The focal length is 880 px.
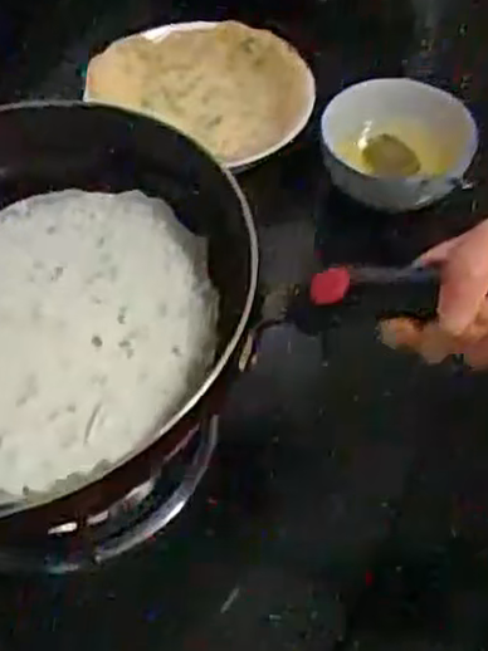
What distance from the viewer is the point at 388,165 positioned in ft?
2.570

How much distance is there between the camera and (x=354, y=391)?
468 millimetres

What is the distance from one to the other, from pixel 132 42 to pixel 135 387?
16.85 inches

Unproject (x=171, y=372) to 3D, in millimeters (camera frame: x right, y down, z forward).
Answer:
(-41, 27, 504)

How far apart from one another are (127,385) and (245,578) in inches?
5.10

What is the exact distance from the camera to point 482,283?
1.279 ft

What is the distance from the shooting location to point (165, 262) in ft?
1.799

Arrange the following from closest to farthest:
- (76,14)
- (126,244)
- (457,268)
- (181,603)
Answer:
(457,268)
(181,603)
(126,244)
(76,14)

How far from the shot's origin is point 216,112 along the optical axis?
812mm

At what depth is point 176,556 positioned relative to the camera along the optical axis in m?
0.493

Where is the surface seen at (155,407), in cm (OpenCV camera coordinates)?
(-5.0, 4.7, 49.8)

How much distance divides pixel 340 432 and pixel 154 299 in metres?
0.142

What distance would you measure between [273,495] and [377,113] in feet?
1.311

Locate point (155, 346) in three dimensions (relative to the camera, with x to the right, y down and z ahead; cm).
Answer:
(-5.2, 1.2, 51.7)

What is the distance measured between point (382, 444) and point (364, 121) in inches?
14.61

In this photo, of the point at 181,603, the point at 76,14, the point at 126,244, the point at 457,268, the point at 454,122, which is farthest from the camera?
the point at 76,14

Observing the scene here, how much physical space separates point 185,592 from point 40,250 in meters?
0.234

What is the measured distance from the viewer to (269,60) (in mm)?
836

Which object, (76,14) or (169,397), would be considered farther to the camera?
(76,14)

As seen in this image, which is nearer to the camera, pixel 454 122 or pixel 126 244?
pixel 126 244

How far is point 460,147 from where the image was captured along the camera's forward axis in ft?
2.557

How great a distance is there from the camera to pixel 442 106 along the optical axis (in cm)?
76.0

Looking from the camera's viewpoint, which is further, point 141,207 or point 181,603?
point 141,207
